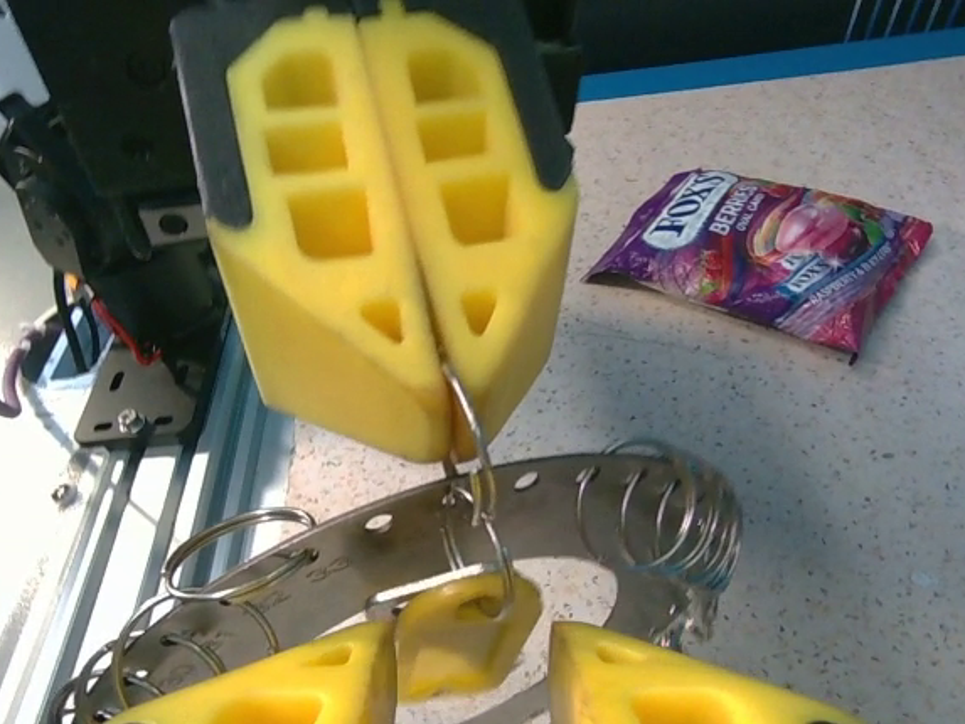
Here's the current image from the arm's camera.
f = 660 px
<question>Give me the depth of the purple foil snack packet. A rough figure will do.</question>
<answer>about 358 mm</answer>
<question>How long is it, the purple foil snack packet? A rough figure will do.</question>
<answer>about 161 mm</answer>
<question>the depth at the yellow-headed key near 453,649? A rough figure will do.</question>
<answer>about 106 mm</answer>
